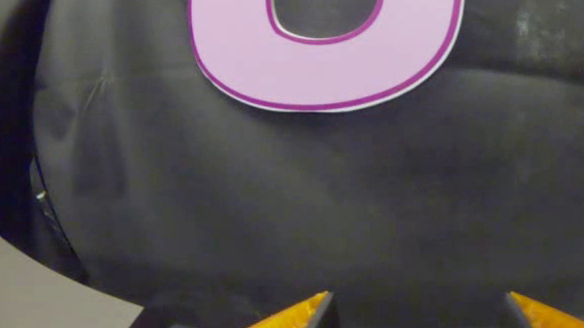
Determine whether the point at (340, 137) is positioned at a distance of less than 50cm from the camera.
yes
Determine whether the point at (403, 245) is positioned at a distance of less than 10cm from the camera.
no
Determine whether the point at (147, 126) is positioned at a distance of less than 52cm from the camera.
yes
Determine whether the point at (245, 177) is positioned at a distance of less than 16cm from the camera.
no
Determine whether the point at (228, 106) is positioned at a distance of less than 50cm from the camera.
yes
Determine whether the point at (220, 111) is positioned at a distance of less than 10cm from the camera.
no
